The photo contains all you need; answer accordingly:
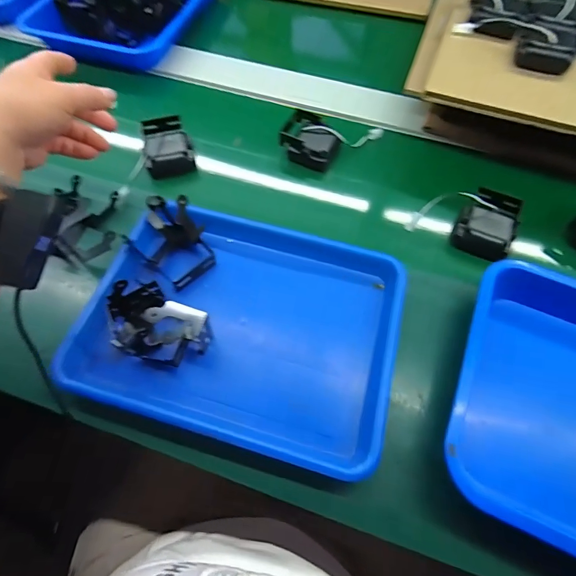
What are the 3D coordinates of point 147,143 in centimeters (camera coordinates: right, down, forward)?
(-20.7, -21.3, 53.1)

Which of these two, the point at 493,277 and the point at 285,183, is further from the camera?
the point at 285,183

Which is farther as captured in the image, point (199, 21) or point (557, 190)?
point (199, 21)

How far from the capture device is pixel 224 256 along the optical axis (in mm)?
456

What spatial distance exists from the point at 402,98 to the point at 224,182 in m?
0.33

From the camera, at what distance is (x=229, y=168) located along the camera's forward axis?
21.79 inches

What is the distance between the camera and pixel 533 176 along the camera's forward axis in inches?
25.36

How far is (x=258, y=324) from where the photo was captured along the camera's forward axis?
0.43 metres

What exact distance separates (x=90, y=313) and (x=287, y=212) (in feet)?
1.00

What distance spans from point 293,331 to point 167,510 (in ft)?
1.09

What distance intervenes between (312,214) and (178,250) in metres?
0.21

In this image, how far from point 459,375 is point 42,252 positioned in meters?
0.37

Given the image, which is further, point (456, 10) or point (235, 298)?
point (456, 10)

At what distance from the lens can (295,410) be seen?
375 millimetres

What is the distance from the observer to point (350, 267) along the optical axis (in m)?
0.45

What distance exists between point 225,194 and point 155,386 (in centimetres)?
30.2

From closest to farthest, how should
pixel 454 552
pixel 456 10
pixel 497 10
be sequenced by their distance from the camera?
pixel 454 552 → pixel 497 10 → pixel 456 10

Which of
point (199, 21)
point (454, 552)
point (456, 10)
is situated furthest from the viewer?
point (199, 21)

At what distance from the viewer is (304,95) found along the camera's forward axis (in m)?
0.65

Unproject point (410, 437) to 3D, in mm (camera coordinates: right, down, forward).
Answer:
(126, 154, 371)

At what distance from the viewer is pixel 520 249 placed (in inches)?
20.31

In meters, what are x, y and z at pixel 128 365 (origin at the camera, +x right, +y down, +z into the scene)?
(-0.169, 0.082, 0.381)

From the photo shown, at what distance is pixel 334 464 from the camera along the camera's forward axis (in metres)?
0.33
